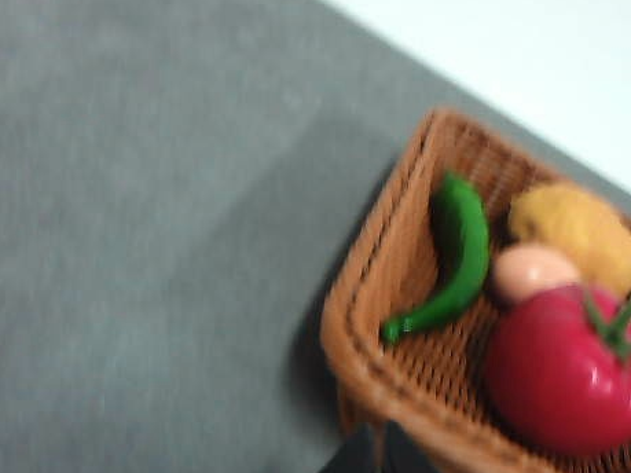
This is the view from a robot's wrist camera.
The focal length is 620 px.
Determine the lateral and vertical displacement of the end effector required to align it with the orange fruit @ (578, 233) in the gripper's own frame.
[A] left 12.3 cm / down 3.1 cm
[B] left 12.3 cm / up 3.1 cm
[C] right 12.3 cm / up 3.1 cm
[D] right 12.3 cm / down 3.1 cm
D

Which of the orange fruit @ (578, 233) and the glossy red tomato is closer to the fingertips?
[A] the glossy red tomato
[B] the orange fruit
A

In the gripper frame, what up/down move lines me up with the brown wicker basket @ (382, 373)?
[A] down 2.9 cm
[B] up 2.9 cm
A

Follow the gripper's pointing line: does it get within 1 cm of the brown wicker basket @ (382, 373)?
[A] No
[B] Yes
A

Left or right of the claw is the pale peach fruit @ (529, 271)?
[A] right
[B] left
A

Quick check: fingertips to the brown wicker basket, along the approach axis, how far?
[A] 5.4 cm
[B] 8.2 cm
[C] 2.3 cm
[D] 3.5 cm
B

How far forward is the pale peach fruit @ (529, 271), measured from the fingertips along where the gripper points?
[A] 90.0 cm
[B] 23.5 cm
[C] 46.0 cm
B

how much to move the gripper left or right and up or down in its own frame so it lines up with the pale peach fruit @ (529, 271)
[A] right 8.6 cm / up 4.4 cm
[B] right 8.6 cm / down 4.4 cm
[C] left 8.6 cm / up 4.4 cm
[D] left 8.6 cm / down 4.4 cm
B

